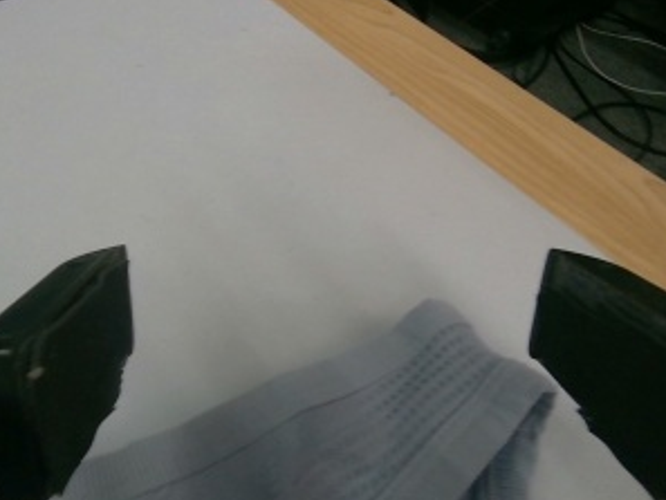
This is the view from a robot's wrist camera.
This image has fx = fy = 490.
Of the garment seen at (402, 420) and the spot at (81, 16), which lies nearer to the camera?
garment seen at (402, 420)

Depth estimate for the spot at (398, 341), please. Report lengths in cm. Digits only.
16.3

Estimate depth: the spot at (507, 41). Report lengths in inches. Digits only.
56.4

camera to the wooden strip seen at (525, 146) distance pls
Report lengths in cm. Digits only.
29.4

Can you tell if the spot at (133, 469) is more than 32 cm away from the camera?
no

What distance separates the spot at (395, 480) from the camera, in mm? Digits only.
127

